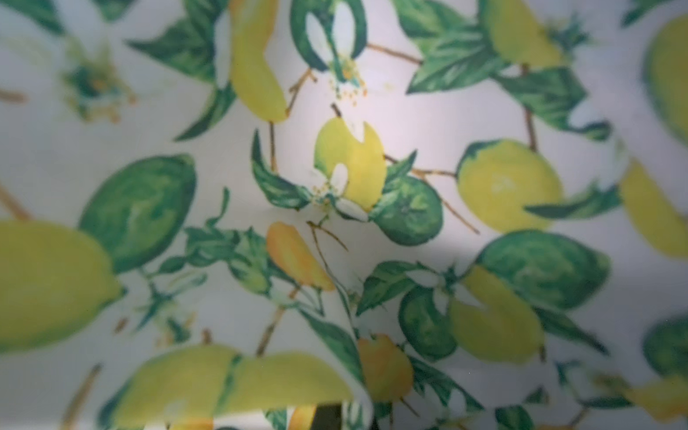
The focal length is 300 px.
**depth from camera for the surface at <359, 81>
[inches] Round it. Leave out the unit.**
3

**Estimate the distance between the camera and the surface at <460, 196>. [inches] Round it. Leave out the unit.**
3

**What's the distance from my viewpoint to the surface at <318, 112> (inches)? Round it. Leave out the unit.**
3

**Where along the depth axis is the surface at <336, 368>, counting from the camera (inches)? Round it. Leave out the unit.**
3

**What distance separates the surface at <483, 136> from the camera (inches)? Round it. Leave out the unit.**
3

